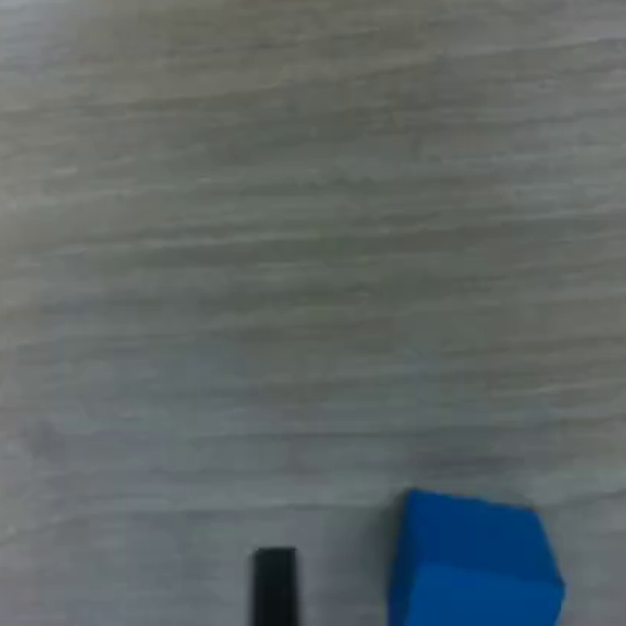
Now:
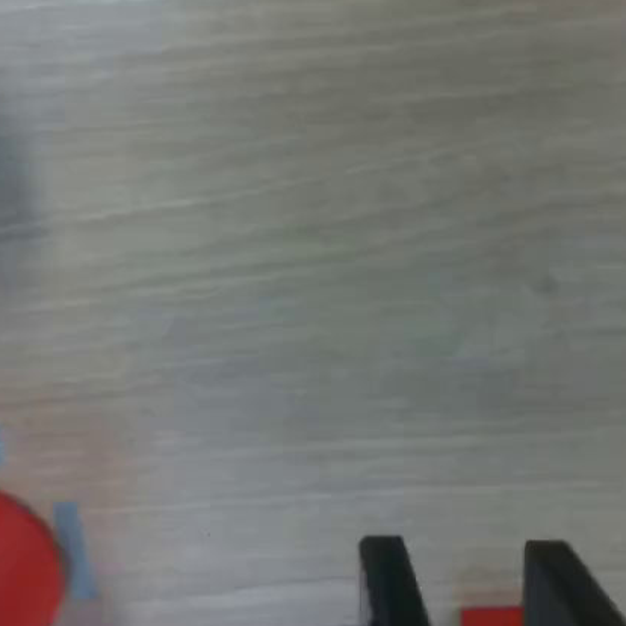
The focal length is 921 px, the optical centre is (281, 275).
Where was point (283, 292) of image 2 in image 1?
out of view
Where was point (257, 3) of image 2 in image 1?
out of view
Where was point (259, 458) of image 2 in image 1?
out of view
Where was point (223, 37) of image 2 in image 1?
out of view
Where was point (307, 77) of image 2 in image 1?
out of view
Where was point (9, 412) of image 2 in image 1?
out of view
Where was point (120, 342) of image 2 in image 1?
out of view
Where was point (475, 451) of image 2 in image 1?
out of view
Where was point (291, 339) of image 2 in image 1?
out of view
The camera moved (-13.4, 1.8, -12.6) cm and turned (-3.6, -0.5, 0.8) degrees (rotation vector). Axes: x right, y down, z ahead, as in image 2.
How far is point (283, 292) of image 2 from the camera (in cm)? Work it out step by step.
Match in image 1: out of view, so can't triangulate
Depth by eye ≈ 32.0 cm
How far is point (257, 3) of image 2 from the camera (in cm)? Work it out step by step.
Match in image 1: out of view, so can't triangulate
Depth by eye ≈ 28.9 cm
